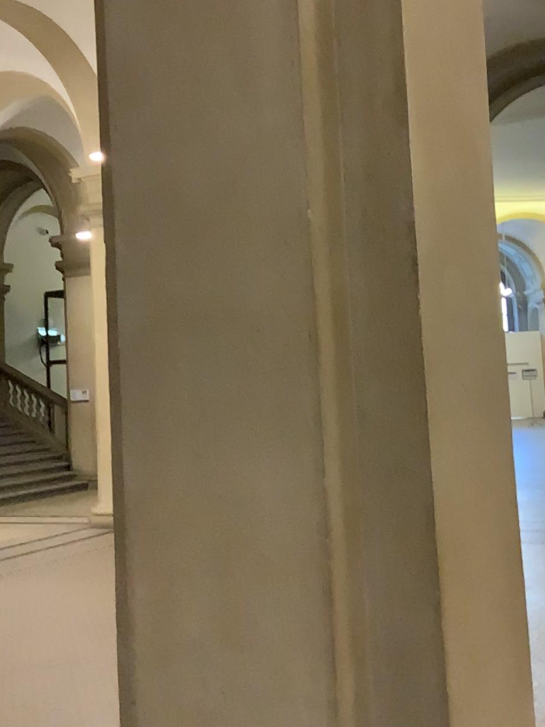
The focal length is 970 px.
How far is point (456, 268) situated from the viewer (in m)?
2.45

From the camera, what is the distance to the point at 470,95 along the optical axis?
2.47 m

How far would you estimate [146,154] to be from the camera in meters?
2.32

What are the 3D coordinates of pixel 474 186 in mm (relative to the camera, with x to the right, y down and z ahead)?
(539, -472, 2530)

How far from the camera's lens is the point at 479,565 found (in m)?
2.41

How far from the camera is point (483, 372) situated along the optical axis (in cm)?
253

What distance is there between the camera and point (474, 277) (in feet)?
8.28

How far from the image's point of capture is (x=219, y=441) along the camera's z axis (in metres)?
2.22

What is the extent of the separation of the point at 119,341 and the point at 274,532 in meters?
0.61

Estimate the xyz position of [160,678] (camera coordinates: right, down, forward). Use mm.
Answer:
(-255, 721, 2304)

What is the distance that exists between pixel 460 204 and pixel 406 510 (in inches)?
32.0

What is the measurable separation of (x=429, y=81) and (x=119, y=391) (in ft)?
3.46

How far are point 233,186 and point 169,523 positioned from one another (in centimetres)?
79

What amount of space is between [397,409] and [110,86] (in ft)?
3.43

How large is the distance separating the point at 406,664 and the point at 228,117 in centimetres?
129

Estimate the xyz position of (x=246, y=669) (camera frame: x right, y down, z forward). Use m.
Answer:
(-0.05, 0.67, 2.18)

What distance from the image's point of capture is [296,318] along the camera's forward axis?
213cm

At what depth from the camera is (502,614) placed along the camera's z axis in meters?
2.50
